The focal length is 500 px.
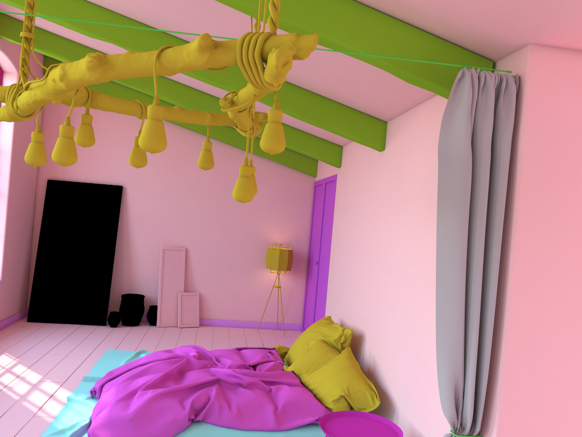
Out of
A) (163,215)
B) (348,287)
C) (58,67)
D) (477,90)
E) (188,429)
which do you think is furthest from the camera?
(163,215)

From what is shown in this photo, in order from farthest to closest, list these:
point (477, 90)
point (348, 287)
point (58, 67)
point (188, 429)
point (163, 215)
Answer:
point (163, 215), point (348, 287), point (188, 429), point (477, 90), point (58, 67)

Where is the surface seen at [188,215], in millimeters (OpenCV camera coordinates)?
(-1707, -139, 8389)

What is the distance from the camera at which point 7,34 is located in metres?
6.20

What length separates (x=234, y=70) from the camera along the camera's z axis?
4.79 m

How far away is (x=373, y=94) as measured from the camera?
4.36 m

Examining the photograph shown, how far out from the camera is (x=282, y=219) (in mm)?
8607

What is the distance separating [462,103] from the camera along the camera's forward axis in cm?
274

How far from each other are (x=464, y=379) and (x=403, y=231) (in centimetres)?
171

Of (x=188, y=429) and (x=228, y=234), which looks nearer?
(x=188, y=429)

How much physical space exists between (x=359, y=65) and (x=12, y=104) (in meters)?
2.41

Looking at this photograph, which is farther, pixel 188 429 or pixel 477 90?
pixel 188 429

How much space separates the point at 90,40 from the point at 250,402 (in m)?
4.56

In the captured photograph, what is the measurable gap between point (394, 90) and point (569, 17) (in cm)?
179

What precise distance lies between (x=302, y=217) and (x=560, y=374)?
20.0 ft

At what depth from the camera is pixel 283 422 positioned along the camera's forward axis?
4.11m

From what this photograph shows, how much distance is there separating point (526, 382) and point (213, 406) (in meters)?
2.39

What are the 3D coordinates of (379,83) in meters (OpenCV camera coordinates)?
(0.72, -1.13, 4.06)

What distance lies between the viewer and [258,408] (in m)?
4.14

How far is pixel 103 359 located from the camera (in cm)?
610

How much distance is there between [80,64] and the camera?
1.94 meters

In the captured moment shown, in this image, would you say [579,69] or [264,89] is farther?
[579,69]

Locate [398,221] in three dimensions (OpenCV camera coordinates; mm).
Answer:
(953, -24, 4461)
